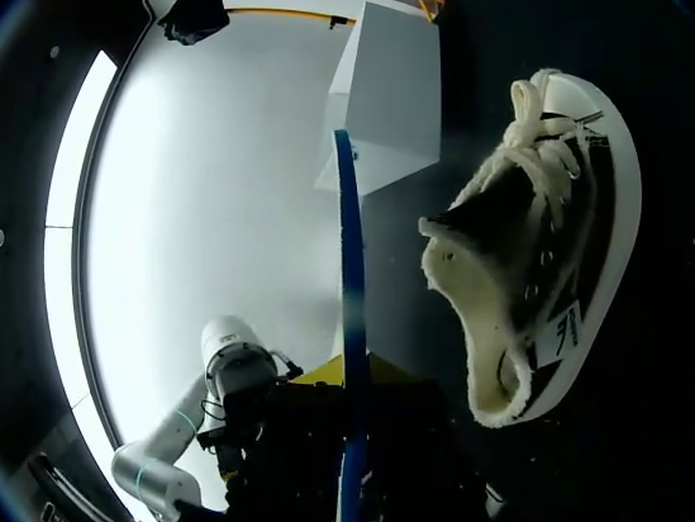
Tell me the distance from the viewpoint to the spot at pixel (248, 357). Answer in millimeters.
Around 285 millimeters
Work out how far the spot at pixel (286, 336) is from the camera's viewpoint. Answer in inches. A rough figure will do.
Around 61 inches
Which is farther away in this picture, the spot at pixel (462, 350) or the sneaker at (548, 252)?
The spot at pixel (462, 350)
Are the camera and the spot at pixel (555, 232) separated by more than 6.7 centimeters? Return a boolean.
True
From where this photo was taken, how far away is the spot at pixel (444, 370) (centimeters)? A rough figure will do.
Around 29 centimeters
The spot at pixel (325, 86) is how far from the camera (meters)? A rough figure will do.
Around 1.40 meters
